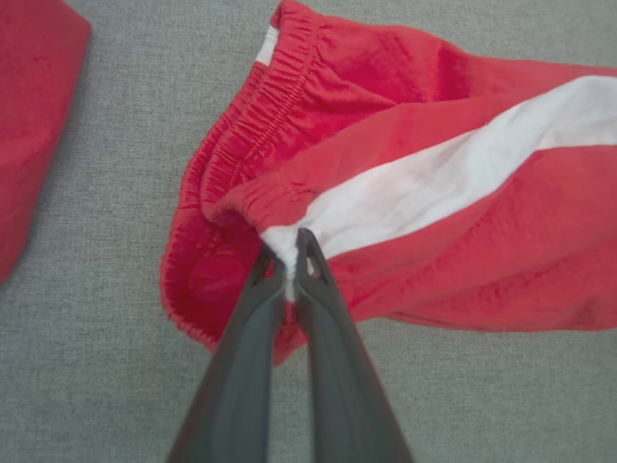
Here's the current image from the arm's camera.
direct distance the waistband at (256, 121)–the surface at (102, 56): 0.093 m
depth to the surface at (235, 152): 0.139 m
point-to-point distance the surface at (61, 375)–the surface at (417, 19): 0.273 m
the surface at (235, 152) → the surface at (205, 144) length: 0.014 m
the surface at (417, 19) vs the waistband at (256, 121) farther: The surface at (417, 19)
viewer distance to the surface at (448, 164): 0.130 m
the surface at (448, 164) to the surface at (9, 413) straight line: 0.219 m
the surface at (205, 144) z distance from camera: 0.137 m
